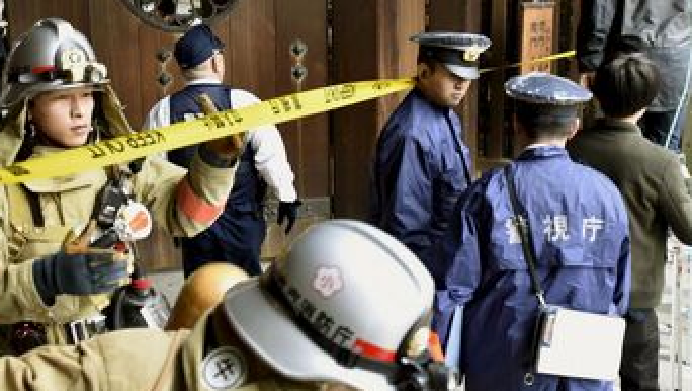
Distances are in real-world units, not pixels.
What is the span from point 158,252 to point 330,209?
4.51 feet

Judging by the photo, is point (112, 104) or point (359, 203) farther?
point (359, 203)

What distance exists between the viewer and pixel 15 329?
9.76ft

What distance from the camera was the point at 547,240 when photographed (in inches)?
128

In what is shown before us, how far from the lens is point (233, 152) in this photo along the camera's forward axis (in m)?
2.95

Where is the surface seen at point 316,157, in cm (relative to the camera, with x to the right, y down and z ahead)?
(-23, -30, 713)

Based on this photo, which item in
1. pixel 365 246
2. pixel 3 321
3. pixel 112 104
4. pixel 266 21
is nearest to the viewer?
pixel 365 246

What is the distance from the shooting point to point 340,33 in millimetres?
6712

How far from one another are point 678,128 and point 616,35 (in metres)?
0.69

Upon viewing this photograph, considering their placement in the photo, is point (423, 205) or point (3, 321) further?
point (423, 205)

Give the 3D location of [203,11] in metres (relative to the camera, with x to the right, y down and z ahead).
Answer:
(-1.05, -1.35, 6.75)

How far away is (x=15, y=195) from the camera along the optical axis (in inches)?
115

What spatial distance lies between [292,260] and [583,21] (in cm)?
375

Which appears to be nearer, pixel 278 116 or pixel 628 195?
pixel 278 116

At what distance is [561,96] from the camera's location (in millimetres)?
3255

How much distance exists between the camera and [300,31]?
6789mm

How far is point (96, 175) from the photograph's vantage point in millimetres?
3101

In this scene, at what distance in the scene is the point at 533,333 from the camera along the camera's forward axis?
128 inches

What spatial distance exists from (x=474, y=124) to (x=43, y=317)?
5.46 m

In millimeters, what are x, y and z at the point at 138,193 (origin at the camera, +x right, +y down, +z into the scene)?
(-736, -7, 3222)

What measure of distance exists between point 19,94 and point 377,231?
171cm

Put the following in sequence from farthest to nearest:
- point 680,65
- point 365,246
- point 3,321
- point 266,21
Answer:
point 266,21
point 680,65
point 3,321
point 365,246

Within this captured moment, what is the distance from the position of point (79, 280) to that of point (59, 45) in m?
1.00
